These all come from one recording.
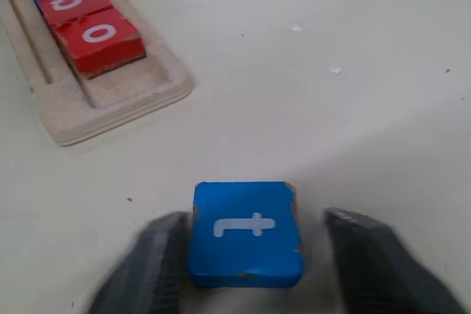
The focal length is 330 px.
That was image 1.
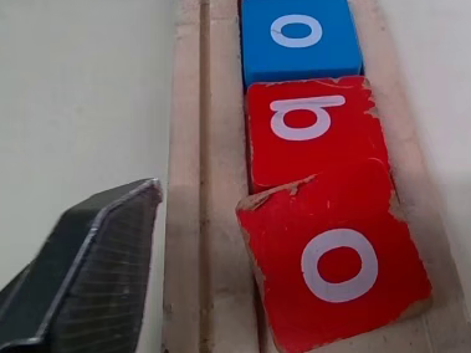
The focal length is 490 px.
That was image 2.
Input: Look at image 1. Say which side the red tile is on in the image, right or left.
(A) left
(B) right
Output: A
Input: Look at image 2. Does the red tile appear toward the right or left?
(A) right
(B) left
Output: A
